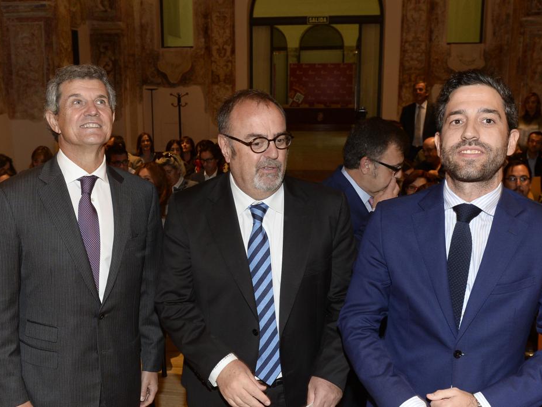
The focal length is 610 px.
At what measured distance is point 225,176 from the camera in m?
2.34

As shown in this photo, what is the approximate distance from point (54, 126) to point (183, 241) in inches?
26.2

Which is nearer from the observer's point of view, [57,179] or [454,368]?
[454,368]

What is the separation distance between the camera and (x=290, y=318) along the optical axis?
2.13 m

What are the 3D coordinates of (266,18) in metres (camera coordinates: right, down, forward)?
(-0.12, -4.65, 15.32)

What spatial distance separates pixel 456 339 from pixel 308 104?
21.1m

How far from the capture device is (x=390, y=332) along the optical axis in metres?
1.98

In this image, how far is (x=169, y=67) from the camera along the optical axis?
48.2 ft

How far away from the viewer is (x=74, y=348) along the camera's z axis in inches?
84.8

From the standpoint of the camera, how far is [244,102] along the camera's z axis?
2.17m

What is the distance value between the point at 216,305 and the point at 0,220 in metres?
0.80

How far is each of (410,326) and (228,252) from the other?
0.66 m

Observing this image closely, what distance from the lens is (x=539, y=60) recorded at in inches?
493

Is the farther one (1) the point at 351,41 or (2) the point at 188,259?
(1) the point at 351,41

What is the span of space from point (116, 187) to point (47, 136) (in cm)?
891

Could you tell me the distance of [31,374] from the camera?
84.2 inches

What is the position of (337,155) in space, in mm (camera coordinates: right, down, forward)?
(1594, -1130, 14548)

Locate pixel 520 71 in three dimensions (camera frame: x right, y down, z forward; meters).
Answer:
(5.20, -2.75, 12.83)

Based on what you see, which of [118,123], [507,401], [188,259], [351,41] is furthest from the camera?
[351,41]

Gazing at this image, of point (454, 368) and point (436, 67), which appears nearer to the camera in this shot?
point (454, 368)

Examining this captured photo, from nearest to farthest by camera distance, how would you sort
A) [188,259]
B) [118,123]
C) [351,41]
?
[188,259]
[118,123]
[351,41]

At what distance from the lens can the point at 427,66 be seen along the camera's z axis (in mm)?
14014

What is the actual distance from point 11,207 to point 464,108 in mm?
1528
